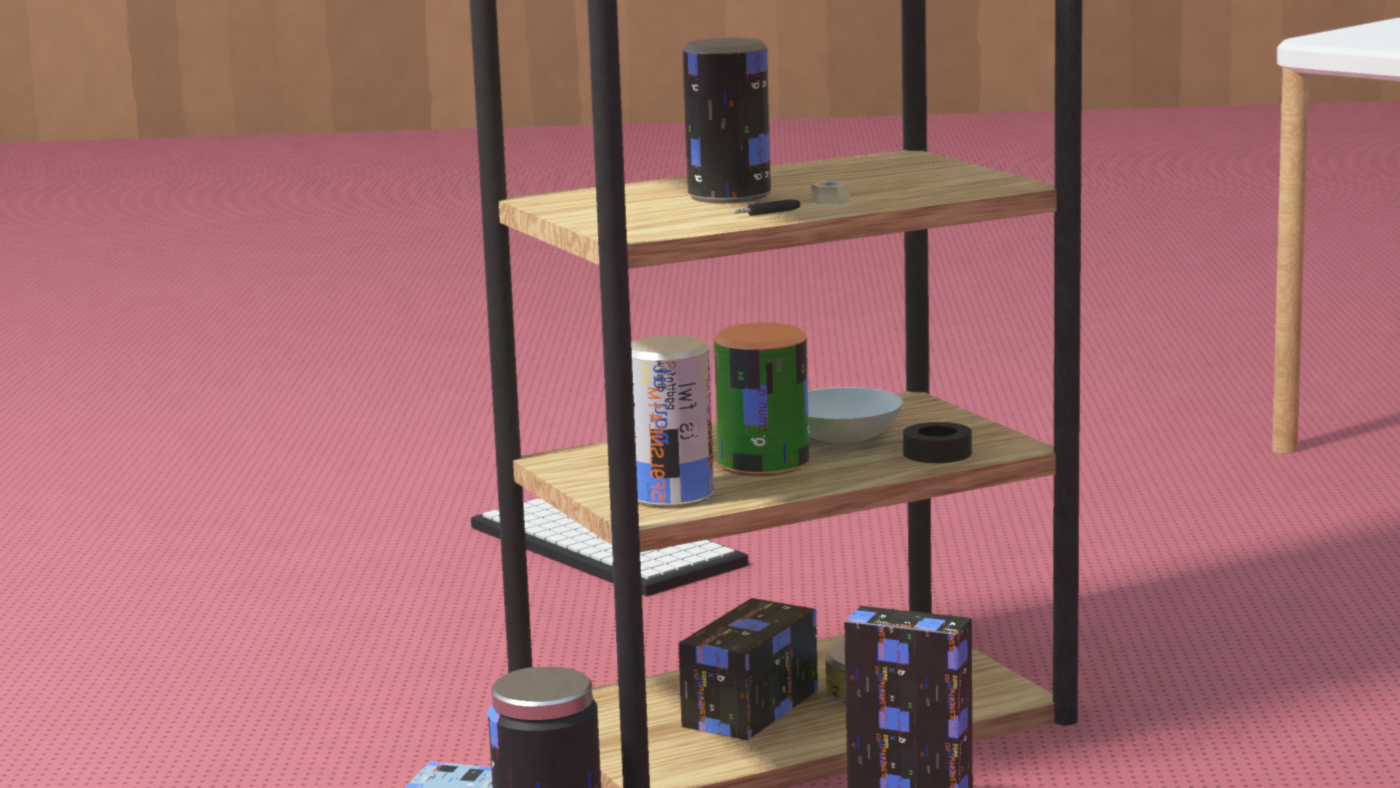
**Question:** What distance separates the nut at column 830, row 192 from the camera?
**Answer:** Looks like 191cm.

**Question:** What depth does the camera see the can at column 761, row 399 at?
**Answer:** That's 194cm.

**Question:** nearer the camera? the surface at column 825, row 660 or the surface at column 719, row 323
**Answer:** It looks like the surface at column 825, row 660 is nearer.

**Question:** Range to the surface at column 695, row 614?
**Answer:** I'd say 234cm.

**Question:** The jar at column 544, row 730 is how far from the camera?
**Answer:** Roughly 178cm.

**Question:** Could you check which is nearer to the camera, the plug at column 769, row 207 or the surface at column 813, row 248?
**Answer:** It looks like the plug at column 769, row 207 is nearer.

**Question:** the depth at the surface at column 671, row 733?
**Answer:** Approximately 202cm.

